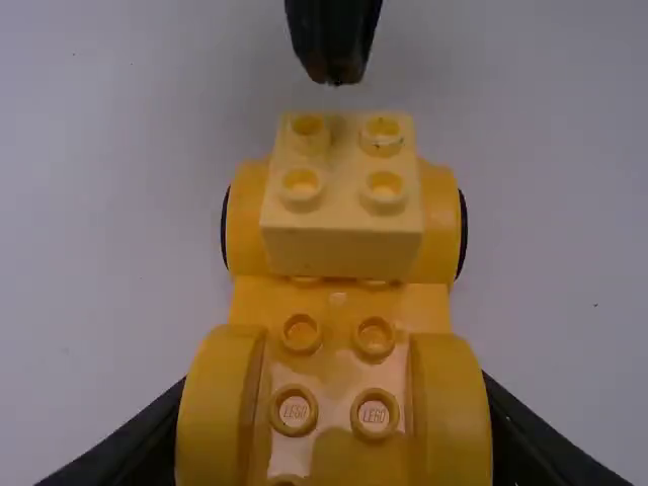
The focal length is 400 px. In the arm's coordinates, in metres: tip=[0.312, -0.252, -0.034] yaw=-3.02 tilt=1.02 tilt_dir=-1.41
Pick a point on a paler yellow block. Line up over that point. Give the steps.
Paler yellow block: at (340, 192)
Going straight down, the gripper lands at: (334, 390)
Gap right in the image: about 0.004 m
Gap up in the image: about 0.034 m
Image right, in the arm's axes = (cos(yaw), sin(yaw)) = (cos(-3.02), sin(-3.02)) = (-0.993, -0.121)
Image up, in the arm's axes = (-sin(yaw), cos(yaw)) = (0.121, -0.993)
Move = gap right * image right + gap up * image up = 0.004 * (-0.993, -0.121) + 0.034 * (0.121, -0.993) = (0.000, -0.034) m
Goal = tip + move = (0.312, -0.252) + (0.000, -0.034) = (0.312, -0.286) m
Length of the move = sqrt(0.000^2 + (-0.034)^2) = 0.034 m
Already lined up (within 0.02 m)? 0.034 >= 0.02, so no
